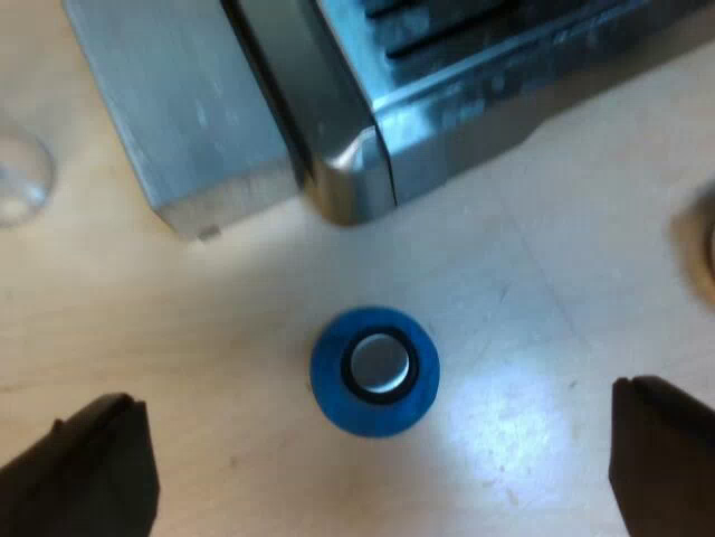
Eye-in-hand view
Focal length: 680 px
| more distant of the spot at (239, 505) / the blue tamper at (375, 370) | The spot at (239, 505) |
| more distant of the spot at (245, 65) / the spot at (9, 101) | The spot at (9, 101) |
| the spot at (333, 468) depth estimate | 26.5 centimetres |
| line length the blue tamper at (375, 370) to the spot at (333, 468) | 8.0 centimetres |
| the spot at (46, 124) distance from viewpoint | 28.4 centimetres |
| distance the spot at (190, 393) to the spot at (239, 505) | 4.7 centimetres |
